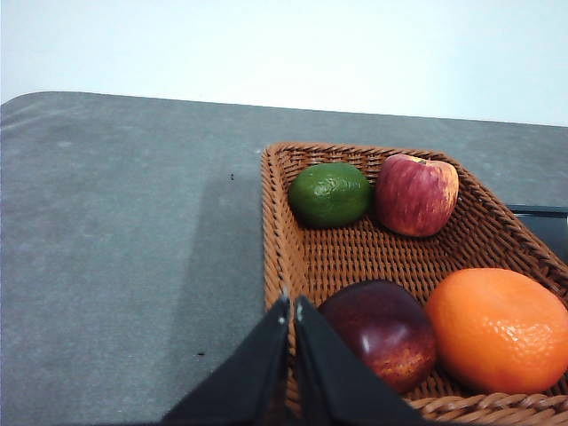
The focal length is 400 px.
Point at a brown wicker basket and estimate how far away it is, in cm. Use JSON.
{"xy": [311, 262], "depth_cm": 32.7}
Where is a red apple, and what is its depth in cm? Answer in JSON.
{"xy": [414, 188], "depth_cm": 33.4}
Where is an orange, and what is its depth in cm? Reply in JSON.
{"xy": [500, 326], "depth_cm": 20.8}
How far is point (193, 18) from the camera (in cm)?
64.1
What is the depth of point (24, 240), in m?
0.336
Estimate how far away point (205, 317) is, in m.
0.282
